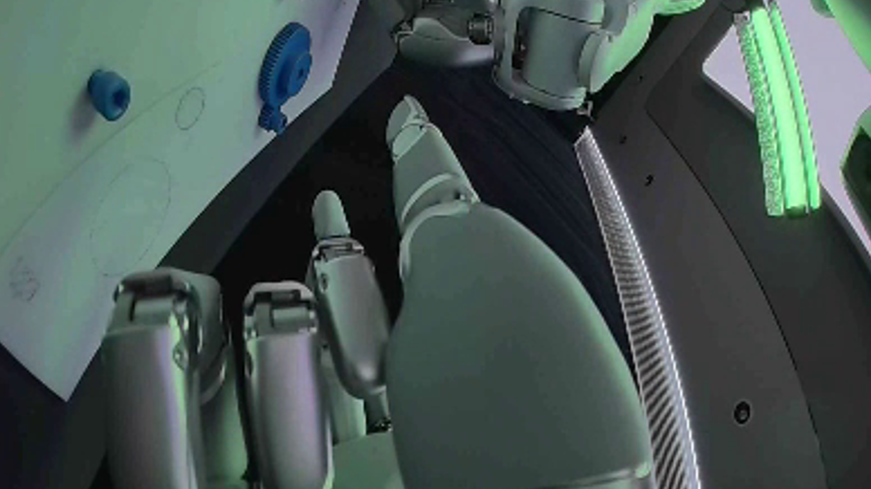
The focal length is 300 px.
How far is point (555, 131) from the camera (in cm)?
219.6
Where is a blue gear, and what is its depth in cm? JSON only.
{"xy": [288, 61], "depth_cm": 21.3}
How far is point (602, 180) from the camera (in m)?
2.003
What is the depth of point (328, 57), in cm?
32.5
